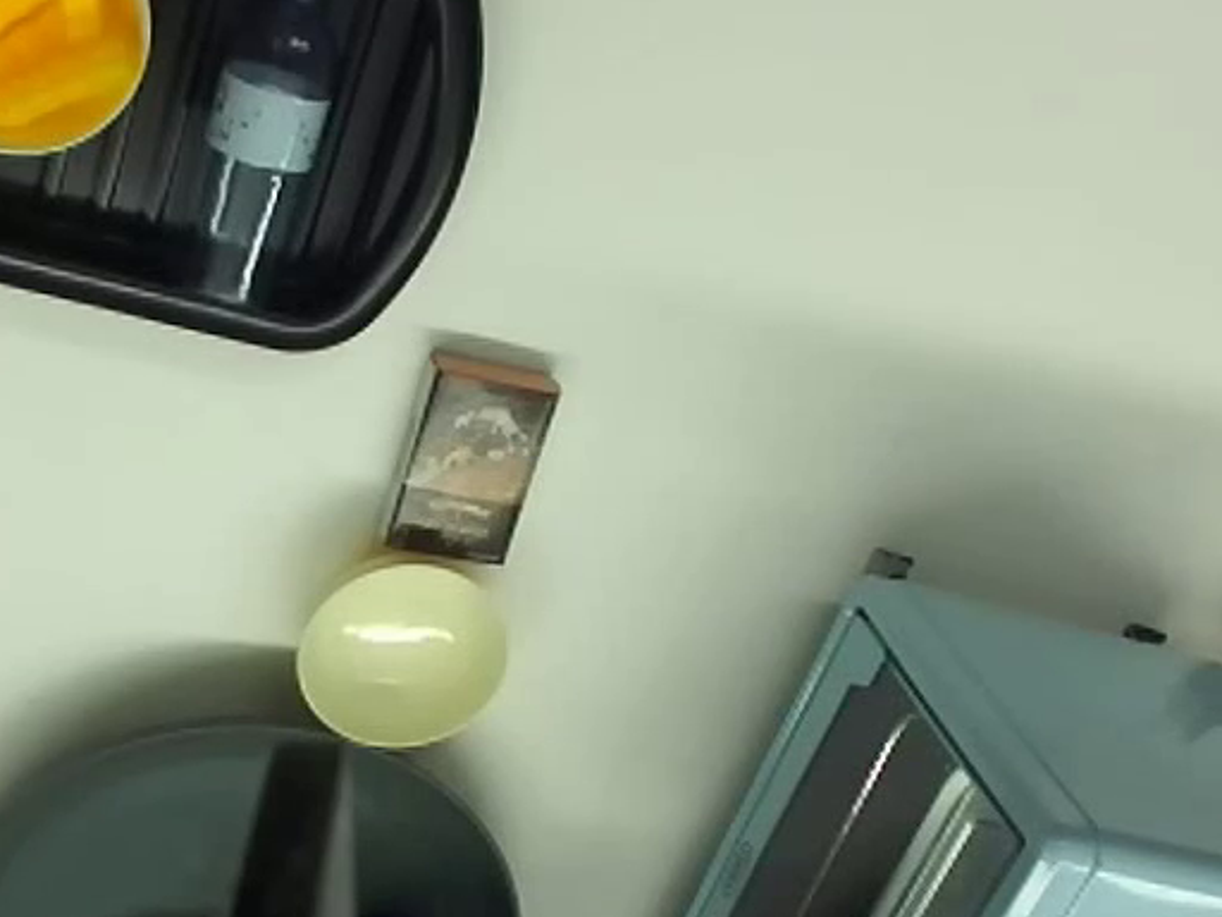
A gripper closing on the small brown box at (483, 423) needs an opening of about 5 cm.
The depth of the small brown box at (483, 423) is 65 cm.
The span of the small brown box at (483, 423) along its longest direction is 8 cm.
